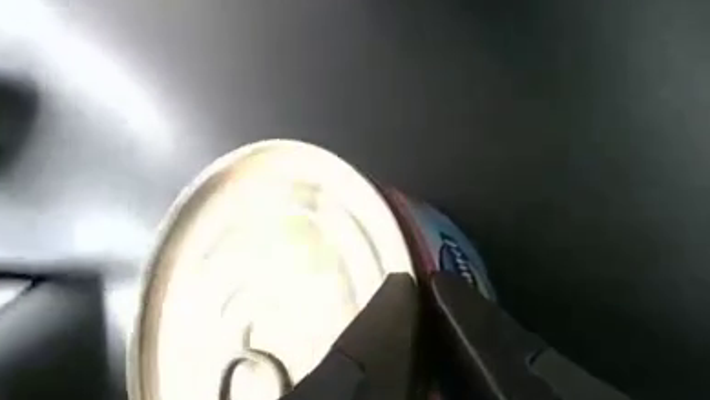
Question: is the spot at (287, 13) closer than 40 cm to the camera
True or false?
Answer: True

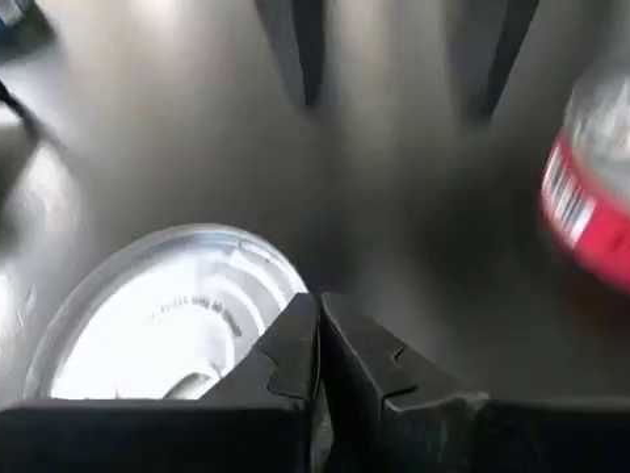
Question: is the spot at (490, 229) closer than 7.6 cm to the camera
True or false?
Answer: False

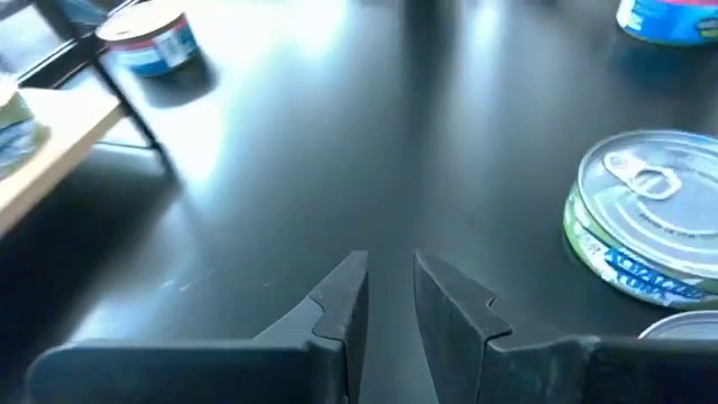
Question: is the spot at (491, 382) closer than 8 cm to the camera
True or false?
Answer: True

